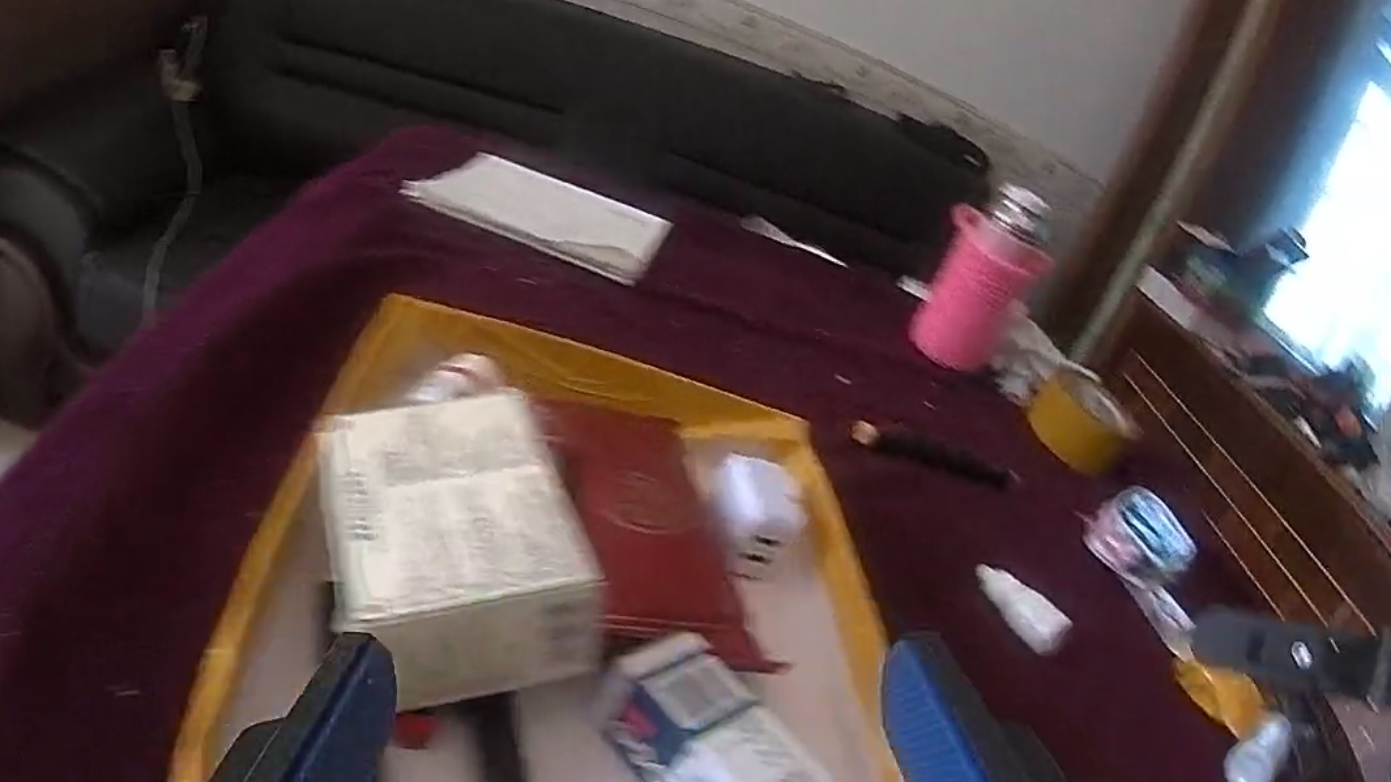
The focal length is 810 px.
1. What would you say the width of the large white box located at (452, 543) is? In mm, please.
75 millimeters
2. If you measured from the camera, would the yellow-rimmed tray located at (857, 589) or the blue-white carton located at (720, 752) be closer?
The blue-white carton
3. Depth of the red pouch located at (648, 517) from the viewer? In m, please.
0.328 meters
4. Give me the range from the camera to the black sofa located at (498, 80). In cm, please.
144.5 centimeters
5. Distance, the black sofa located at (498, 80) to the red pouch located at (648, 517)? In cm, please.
136.5 centimeters
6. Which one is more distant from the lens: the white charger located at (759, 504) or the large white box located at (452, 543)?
The white charger
